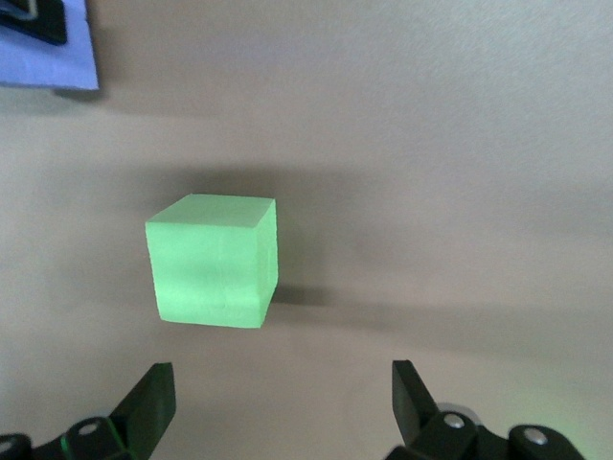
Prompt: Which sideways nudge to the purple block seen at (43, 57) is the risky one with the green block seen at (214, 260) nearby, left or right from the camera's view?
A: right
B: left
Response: A: right

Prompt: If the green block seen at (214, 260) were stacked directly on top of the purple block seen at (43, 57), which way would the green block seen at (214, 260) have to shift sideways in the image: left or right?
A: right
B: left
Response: B: left

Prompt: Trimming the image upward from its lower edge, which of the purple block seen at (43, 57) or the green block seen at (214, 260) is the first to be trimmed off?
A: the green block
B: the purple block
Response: A: the green block

